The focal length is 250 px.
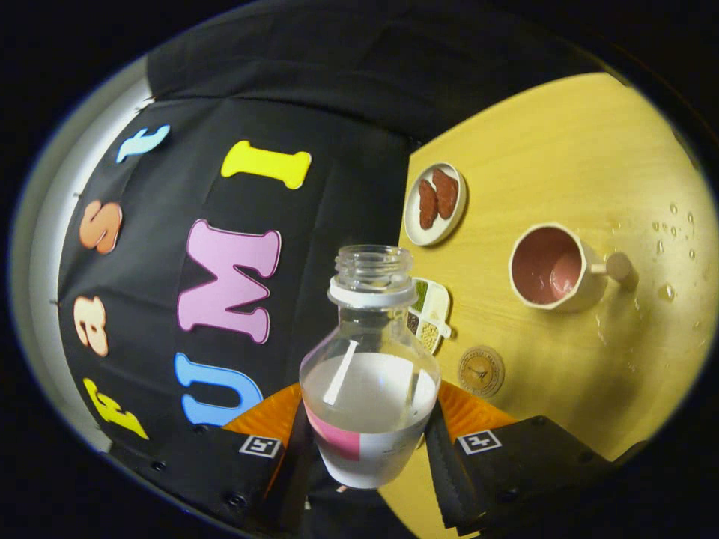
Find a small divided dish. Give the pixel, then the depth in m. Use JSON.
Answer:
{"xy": [430, 313], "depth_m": 0.465}

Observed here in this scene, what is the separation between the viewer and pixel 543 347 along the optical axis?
234 millimetres

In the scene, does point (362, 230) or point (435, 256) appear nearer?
point (435, 256)

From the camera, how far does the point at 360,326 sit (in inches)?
3.56

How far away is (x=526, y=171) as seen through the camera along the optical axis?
298 millimetres

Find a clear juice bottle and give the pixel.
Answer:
(369,374)

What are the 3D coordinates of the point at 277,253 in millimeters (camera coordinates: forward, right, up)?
(668, -233, 54)

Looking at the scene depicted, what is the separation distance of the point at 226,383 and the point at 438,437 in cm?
71.9

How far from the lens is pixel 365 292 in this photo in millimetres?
85

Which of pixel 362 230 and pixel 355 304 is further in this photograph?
pixel 362 230

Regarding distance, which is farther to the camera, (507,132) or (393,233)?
(393,233)

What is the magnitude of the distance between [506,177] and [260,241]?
630mm

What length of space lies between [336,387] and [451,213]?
46.2cm

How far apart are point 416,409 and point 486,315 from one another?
0.33 metres

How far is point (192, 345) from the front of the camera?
55.9cm

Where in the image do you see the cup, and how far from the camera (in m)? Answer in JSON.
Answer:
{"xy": [551, 267], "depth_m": 0.225}

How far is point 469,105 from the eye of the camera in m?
0.62

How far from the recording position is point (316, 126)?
0.76 metres

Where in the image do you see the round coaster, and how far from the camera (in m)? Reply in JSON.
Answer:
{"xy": [480, 370], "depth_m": 0.319}

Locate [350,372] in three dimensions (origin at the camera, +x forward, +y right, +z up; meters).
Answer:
(0.085, -0.004, -0.044)

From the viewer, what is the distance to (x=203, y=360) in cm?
56.0
